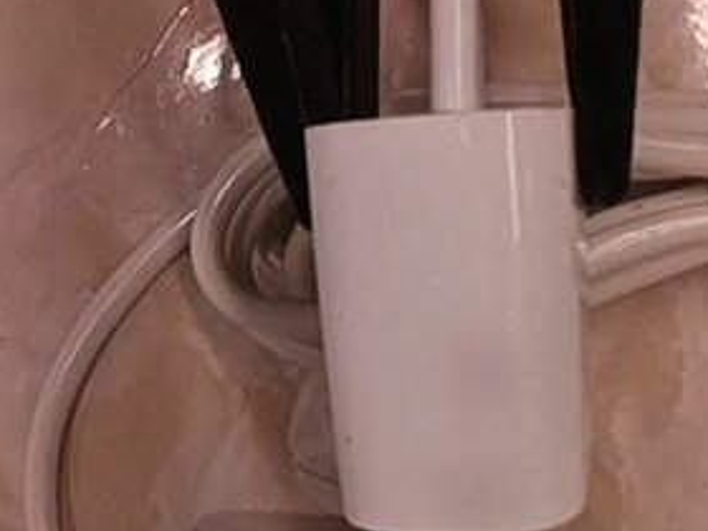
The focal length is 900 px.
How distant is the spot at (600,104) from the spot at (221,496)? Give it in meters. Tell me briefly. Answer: A string stretched from the spot at (221,496) to the spot at (600,104) would measure 0.118 m.
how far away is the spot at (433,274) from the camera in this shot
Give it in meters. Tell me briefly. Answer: The z-distance from the camera to the spot at (433,274) is 0.085 m.
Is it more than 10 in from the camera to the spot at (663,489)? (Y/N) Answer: N.
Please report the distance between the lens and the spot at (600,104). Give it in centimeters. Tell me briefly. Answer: From where the picture was taken, the spot at (600,104) is about 9.5 cm away.
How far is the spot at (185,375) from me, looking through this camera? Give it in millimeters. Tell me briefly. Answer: The z-distance from the camera to the spot at (185,375) is 183 mm.
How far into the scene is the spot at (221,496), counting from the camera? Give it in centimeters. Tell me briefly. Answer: From the lens, the spot at (221,496) is about 17.7 cm away.
